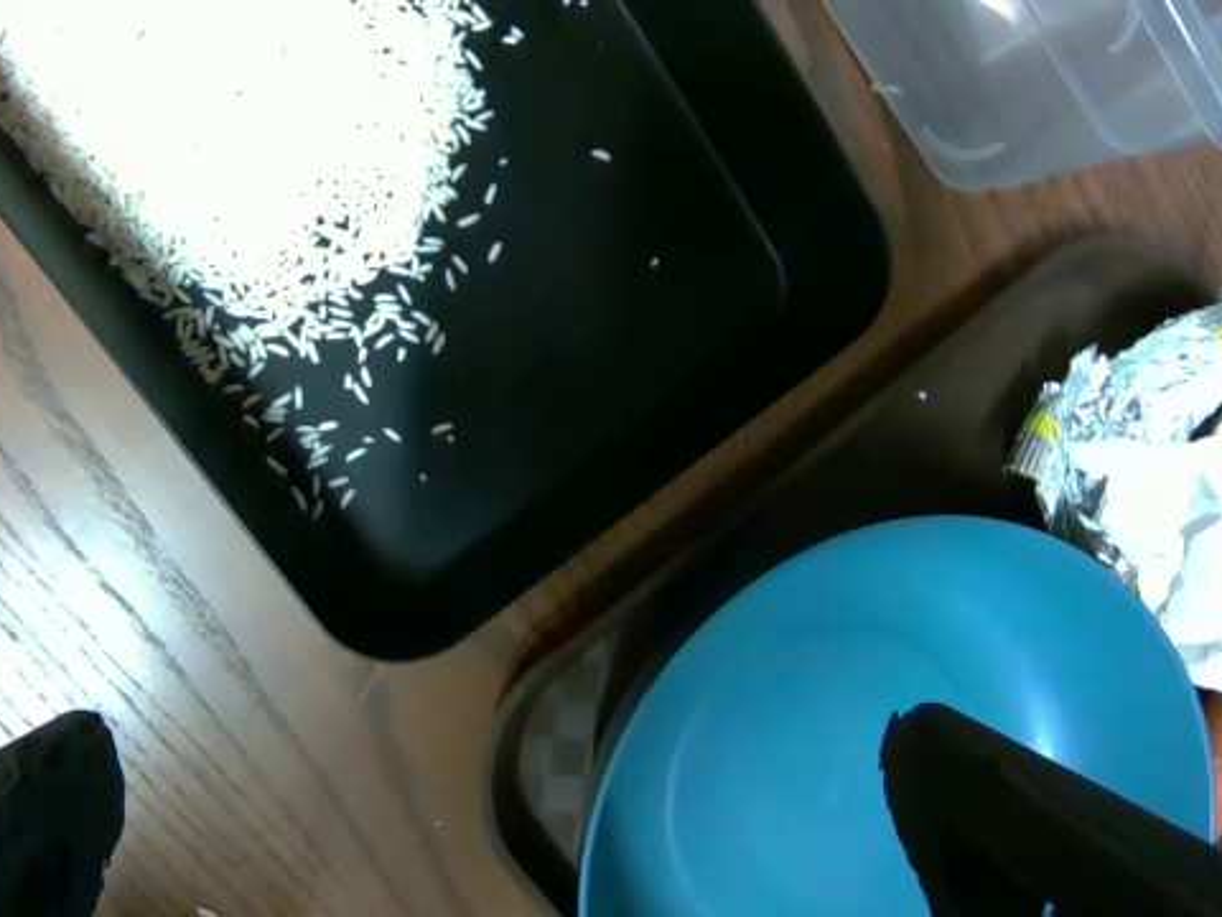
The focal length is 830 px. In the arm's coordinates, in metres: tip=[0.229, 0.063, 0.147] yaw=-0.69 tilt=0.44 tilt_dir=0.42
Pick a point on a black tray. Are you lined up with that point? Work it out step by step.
Black tray: pixel (612, 360)
Going straight down, the gripper lands at: (389, 537)
Error right in the image ≈ 0.067 m
Error up in the image ≈ 0.054 m
Image right, in the arm's axes = (cos(yaw), sin(yaw)) = (cos(-0.69), sin(-0.69)) = (0.771, -0.637)
Image up, in the arm's axes = (-sin(yaw), cos(yaw)) = (0.637, 0.771)
Move = error right * image right + error up * image up = 0.067 * (0.771, -0.637) + 0.054 * (0.637, 0.771) = (0.086, -0.001) m
New position = tip + move = (0.229, 0.063) + (0.086, -0.001) = (0.315, 0.062) m
Distance to move = sqrt(0.086^2 + (-0.001)^2) = 0.086 m
Lined up (within 0.02 m)? 0.086 >= 0.02, so no
